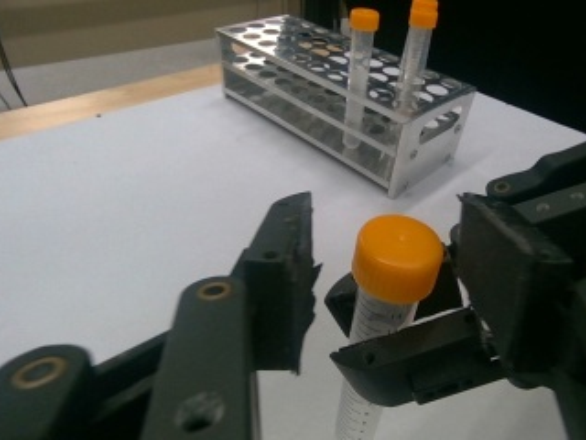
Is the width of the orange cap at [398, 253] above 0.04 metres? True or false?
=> false
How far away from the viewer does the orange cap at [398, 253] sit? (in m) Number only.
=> 0.09
